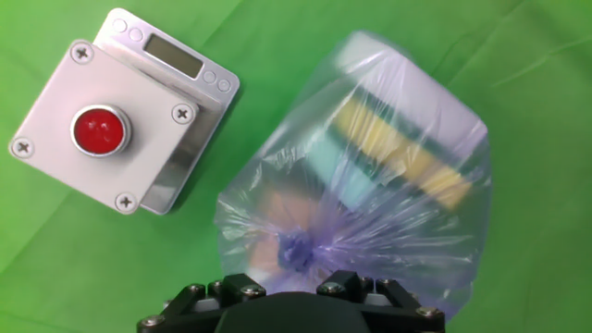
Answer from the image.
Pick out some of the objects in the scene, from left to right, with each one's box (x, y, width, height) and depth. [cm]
1. silver digital scale: [9, 8, 231, 207], 22.7 cm
2. transparent purple plastic bag: [215, 31, 277, 288], 25.8 cm

